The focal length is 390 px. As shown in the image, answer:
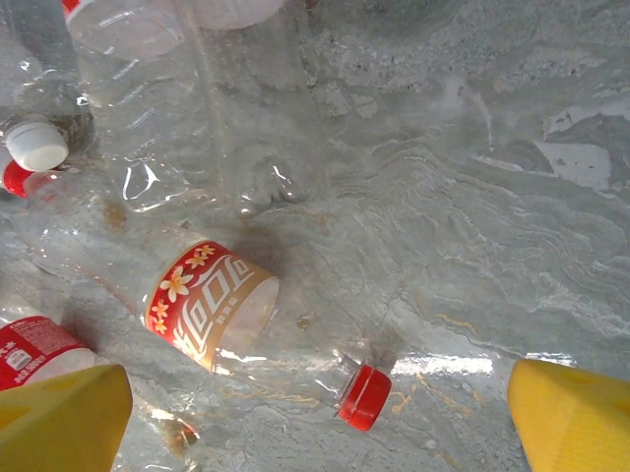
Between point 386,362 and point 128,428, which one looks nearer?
point 386,362

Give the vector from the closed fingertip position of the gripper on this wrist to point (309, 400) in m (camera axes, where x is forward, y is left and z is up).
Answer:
(0.148, 0.005, -0.068)

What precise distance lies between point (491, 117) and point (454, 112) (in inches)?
0.73

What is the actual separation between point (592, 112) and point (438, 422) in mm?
179

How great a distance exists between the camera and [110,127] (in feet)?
0.896

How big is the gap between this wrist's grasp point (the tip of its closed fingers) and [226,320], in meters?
0.103

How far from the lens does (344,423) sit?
9.25 inches

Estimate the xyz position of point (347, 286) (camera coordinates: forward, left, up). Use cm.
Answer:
(22.7, -1.9, -3.0)

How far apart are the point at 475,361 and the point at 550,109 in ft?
0.442

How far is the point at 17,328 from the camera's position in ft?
0.869

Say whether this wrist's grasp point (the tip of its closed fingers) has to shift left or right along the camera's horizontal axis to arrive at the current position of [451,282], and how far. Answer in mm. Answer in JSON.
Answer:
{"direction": "right", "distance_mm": 72}

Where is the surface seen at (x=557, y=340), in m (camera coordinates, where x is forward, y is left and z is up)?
(0.194, -0.123, -0.053)

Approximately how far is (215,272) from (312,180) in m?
0.078

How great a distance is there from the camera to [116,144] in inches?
10.75

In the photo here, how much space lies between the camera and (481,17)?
192 mm

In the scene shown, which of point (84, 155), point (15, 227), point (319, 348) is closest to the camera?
point (319, 348)

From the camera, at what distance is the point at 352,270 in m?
0.225

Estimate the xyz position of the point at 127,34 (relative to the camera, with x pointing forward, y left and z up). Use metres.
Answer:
(0.199, 0.099, 0.106)

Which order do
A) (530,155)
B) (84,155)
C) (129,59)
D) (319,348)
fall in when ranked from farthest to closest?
(84,155) > (129,59) > (319,348) > (530,155)

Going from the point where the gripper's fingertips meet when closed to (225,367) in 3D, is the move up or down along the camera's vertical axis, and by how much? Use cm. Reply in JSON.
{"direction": "down", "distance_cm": 3.2}

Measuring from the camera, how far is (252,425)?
0.842ft

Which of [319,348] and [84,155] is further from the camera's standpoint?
[84,155]

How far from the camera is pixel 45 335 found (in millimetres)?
269

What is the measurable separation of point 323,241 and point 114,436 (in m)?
0.156

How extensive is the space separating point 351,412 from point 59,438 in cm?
14.0

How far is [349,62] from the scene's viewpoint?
0.215 meters
